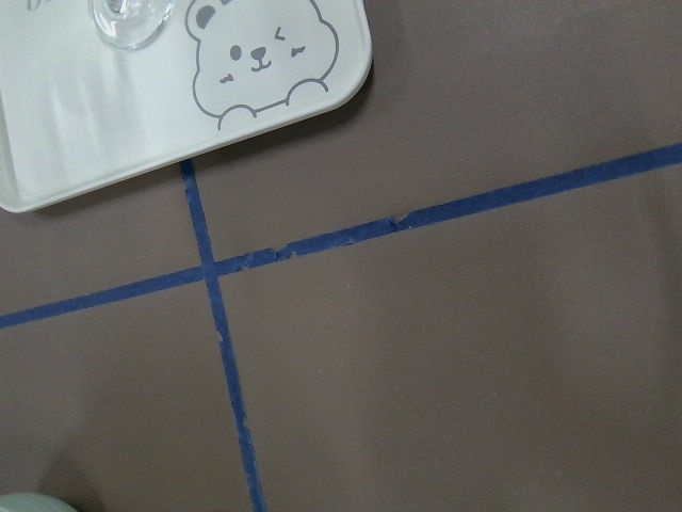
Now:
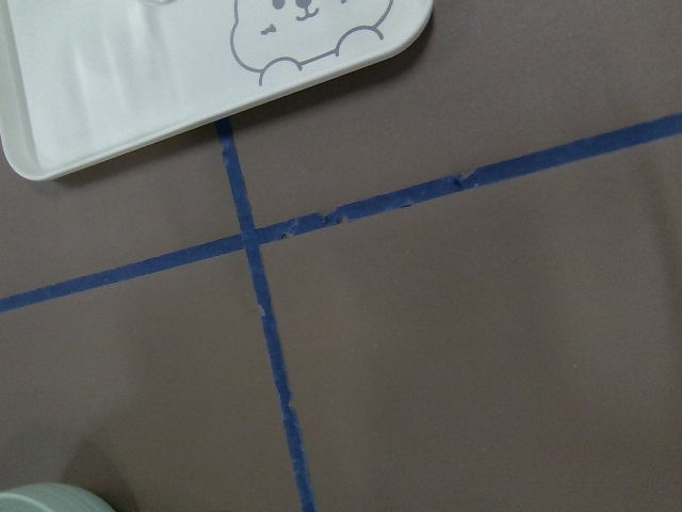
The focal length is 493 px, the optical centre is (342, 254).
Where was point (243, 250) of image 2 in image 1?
[203, 280]
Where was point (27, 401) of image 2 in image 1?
[6, 416]
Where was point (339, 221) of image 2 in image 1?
[289, 256]
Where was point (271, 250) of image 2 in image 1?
[228, 281]
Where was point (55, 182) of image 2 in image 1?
[34, 214]
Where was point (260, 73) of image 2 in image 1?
[219, 118]
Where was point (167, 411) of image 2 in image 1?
[134, 428]
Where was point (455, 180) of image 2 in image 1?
[391, 222]
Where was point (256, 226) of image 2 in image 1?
[215, 259]
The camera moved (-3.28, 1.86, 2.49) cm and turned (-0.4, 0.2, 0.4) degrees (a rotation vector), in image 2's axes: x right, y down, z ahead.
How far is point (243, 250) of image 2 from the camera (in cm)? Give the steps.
In image 1: (203, 280)
Lens distortion: small
With the camera's turn undone = (203, 280) rotated by (0.4, -0.2, -0.4) degrees = (201, 278)
Parallax in x = 201 − 243 = -42 px
Pixels from centre = 201 − 342 = -141 px
Depth = (focal length × move right − pixels from centre × move ahead) / parallax = (493 × (-3.28) − (-141) × 2.49) / (-42) = (-1617.04 − (-351.09)) / (-42) = -1265.95 / (-42) = 30.1 cm
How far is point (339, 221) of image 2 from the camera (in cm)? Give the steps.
In image 1: (289, 256)
Lens distortion: small
With the camera's turn undone = (289, 256) rotated by (0.4, -0.2, -0.4) degrees = (287, 253)
Parallax in x = 287 − 339 = -52 px
Pixels from centre = 287 − 342 = -55 px
Depth = (focal length × move right − pixels from centre × move ahead) / parallax = (493 × (-3.28) − (-55) × 2.49) / (-52) = (-1617.04 − (-136.95)) / (-52) = -1480.09 / (-52) = 28.5 cm
